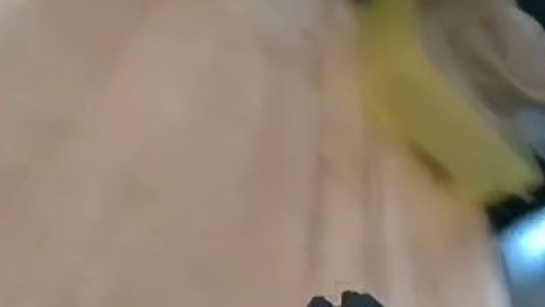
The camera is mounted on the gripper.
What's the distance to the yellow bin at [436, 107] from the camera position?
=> ~49 centimetres
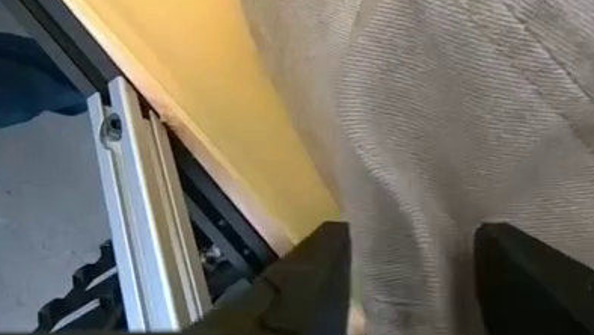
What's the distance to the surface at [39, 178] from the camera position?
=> ~120 centimetres
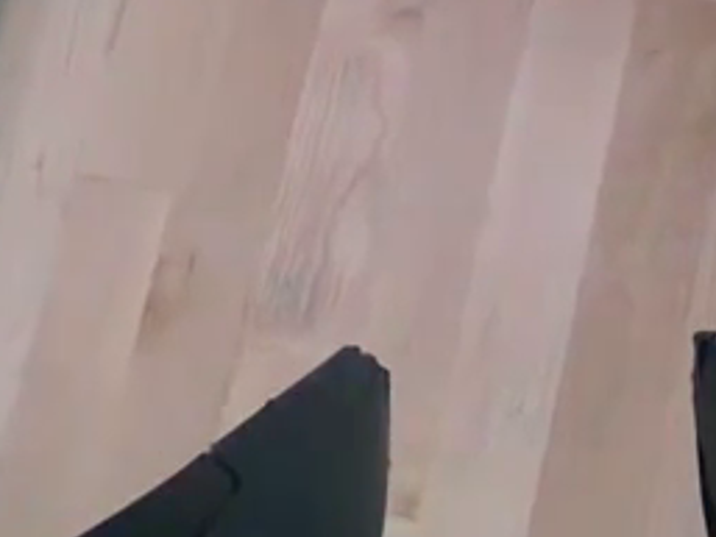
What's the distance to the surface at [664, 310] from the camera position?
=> ~38 centimetres
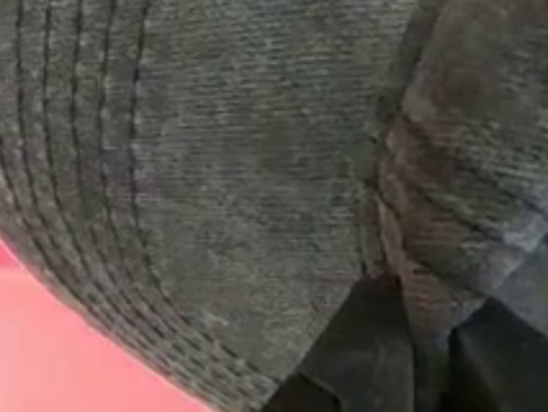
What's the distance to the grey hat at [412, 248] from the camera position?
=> ~9 centimetres
